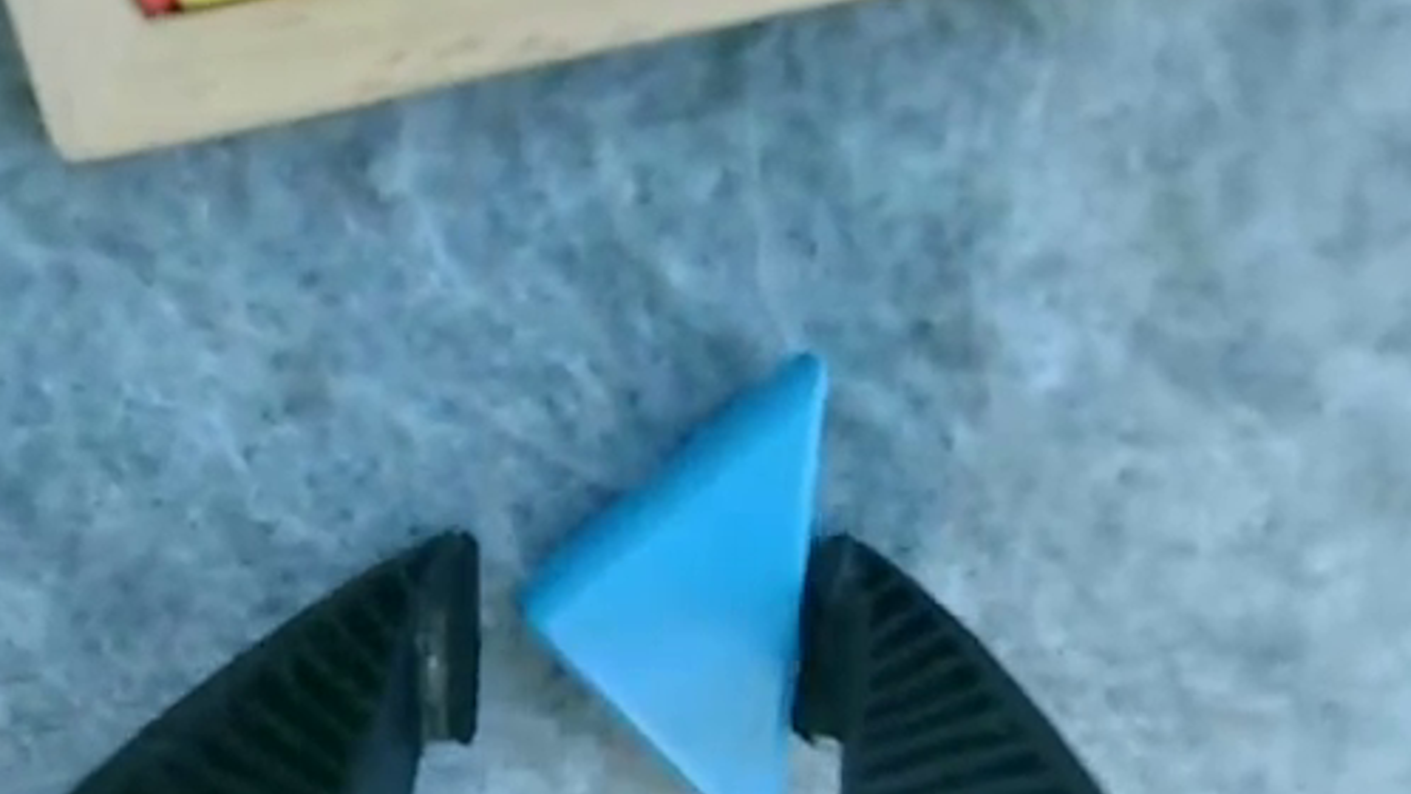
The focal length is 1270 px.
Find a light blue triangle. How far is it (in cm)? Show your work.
Location: (670, 599)
Endpoints: (535, 578), (797, 606)
Size in the image = sqrt((797 - 535)^2 + (606 - 578)^2) = 263 px
Actual size: about 2.3 cm
Distance = focal length * actual size / size in the image = 1270 * 2.3 / 263 = 11.1 cm
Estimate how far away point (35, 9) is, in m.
0.10
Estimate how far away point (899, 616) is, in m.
0.11
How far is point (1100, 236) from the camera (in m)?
0.11
